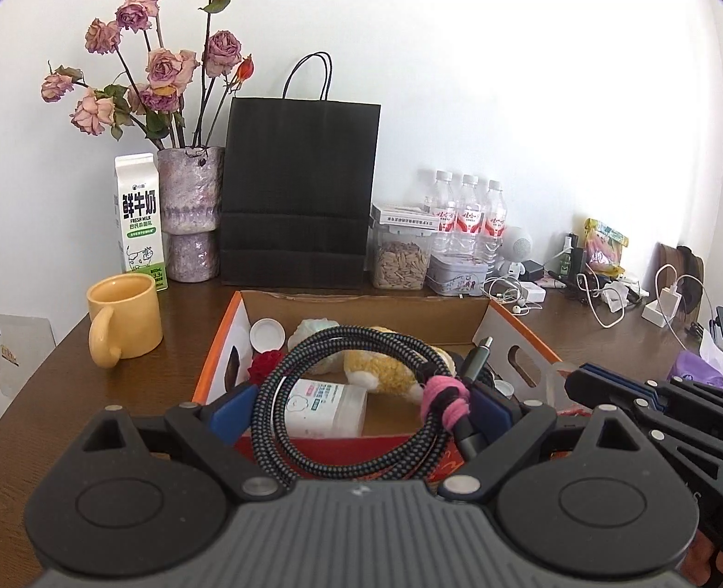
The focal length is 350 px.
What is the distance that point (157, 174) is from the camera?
1.504 feet

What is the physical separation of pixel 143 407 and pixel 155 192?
353 mm

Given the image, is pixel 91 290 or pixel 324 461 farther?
pixel 91 290

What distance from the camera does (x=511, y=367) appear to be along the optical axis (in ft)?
1.22

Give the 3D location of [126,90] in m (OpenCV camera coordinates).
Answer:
(-0.404, -0.353, 0.412)

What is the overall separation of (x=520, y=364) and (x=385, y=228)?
0.32m

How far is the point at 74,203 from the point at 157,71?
1.404 feet

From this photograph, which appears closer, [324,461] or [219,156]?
[324,461]

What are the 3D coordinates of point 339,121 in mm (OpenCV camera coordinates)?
(-36, -282, 516)

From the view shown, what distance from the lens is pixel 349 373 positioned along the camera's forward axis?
29.7cm

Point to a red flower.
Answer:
(265, 364)

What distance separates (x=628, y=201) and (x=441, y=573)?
45.01 inches

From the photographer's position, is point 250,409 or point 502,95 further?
point 502,95

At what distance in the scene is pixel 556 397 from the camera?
29.2 cm

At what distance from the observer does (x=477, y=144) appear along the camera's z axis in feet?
2.20

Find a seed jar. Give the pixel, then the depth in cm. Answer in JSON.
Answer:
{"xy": [401, 257], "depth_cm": 61.1}

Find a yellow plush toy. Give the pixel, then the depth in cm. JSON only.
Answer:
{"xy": [387, 370], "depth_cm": 29.1}

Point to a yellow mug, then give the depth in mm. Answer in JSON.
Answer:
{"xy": [126, 317], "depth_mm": 324}

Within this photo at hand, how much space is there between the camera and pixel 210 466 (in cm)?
6.2

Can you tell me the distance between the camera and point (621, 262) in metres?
0.86

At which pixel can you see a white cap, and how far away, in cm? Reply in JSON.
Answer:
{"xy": [267, 336], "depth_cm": 38.7}

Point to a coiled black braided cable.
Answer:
(290,375)

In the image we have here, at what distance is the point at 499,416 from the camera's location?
10.0cm
